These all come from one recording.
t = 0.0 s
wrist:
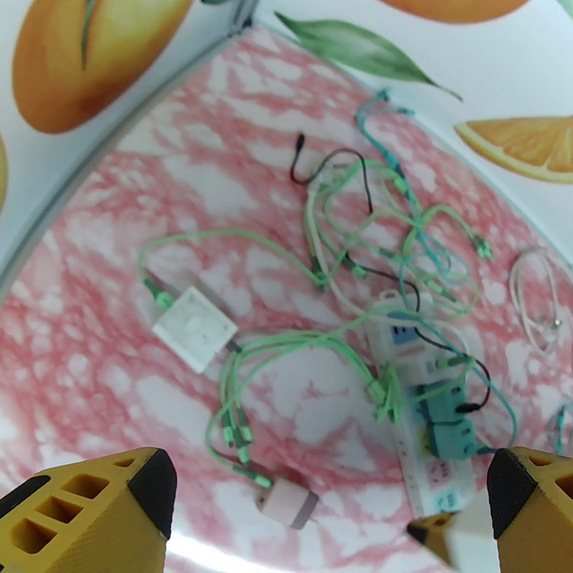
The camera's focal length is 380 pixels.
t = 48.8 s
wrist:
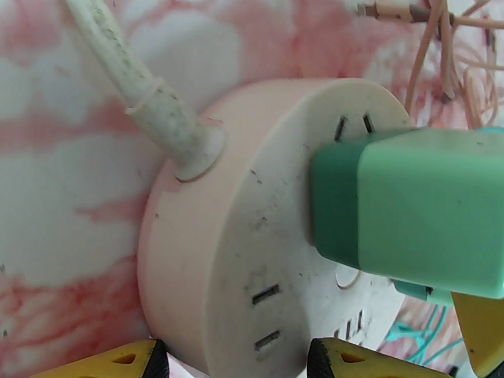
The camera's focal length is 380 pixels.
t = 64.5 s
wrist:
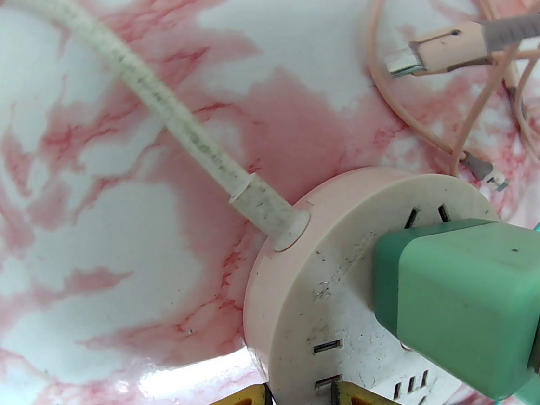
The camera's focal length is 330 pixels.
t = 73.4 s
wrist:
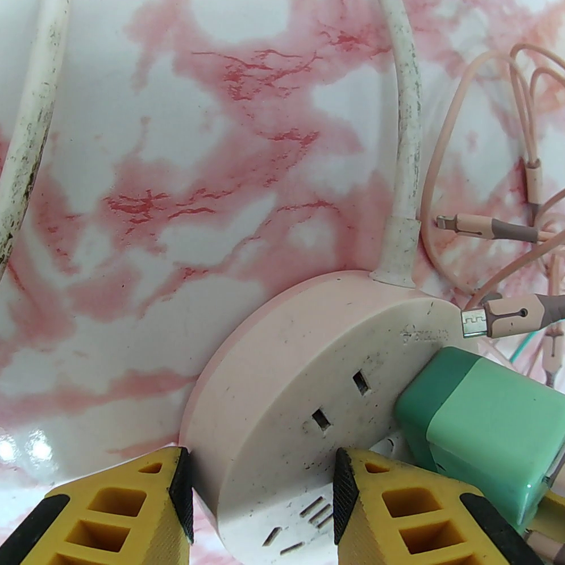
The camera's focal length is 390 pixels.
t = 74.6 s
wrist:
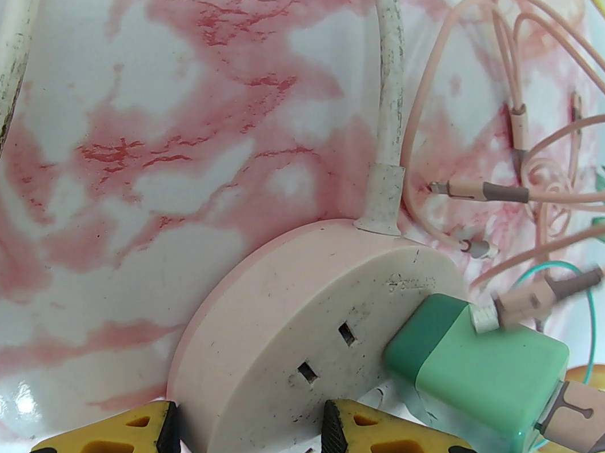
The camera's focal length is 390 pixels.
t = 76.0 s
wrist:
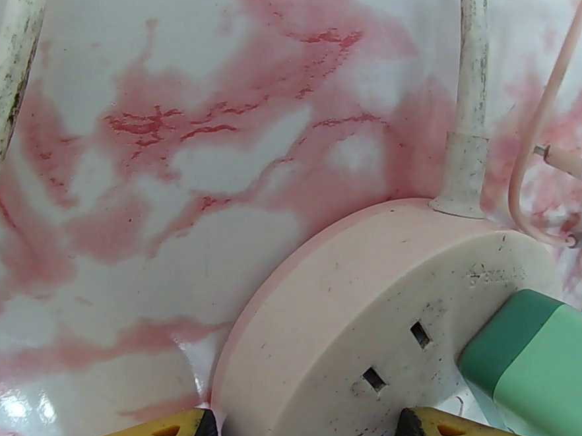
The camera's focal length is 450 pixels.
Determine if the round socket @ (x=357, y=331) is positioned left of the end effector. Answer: No
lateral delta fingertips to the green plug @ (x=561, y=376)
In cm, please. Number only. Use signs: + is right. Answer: +5.5
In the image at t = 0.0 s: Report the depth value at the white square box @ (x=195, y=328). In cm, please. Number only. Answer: 30.1
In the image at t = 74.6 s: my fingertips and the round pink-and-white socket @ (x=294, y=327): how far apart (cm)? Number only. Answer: 3.4
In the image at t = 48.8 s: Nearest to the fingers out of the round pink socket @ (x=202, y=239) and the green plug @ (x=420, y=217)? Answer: round pink socket
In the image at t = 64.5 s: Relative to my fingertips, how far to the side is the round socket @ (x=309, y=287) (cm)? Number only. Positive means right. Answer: +0.8
